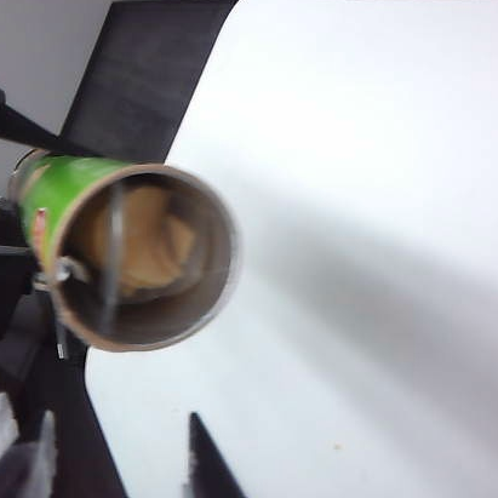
**How far forward of the tool tip is the chips at column 143, row 238, along the tool axis?
[A] 77 millimetres
[B] 165 millimetres
[C] 112 millimetres**
[C]

